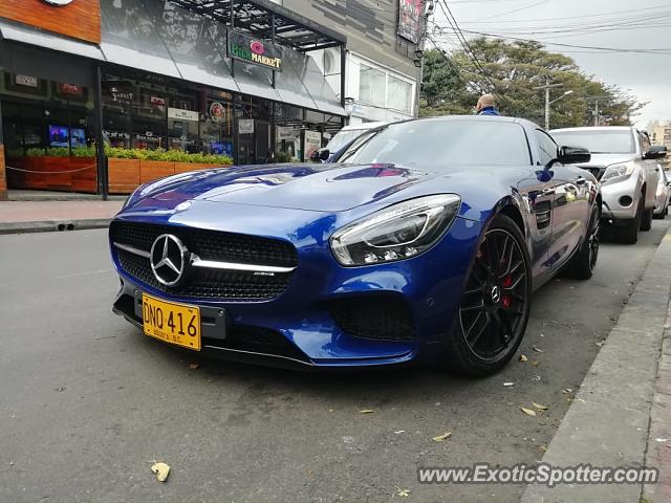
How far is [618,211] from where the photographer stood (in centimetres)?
679

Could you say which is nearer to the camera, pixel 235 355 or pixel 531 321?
pixel 235 355

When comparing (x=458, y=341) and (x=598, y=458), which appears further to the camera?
(x=458, y=341)

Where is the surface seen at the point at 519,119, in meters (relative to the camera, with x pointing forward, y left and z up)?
(3.88, -1.35, 0.97)

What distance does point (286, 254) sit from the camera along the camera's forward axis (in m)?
2.15

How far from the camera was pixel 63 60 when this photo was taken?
12.4m

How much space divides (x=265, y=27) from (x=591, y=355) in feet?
59.8

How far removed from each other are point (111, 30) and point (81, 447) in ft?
46.2

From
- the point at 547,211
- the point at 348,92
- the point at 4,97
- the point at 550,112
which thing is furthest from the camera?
the point at 550,112

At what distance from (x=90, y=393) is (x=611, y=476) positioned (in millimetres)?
2037

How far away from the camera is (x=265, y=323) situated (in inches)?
84.8

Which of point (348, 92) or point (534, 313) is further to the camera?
point (348, 92)

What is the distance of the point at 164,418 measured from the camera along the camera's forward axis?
2066 millimetres

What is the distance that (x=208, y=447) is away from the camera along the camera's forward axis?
187cm

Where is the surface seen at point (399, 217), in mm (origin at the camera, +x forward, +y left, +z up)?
(2123, -259, 137)

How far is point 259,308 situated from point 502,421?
42.3 inches

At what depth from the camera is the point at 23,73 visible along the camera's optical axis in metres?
11.8

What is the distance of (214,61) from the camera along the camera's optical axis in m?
16.4

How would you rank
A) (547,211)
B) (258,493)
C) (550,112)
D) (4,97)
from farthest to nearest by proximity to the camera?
(550,112)
(4,97)
(547,211)
(258,493)

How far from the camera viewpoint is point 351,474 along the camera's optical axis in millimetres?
1729

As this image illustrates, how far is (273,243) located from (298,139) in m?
19.8

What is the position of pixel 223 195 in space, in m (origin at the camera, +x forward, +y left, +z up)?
(2.49, 0.53, 0.26)

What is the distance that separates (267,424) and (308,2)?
21144 mm
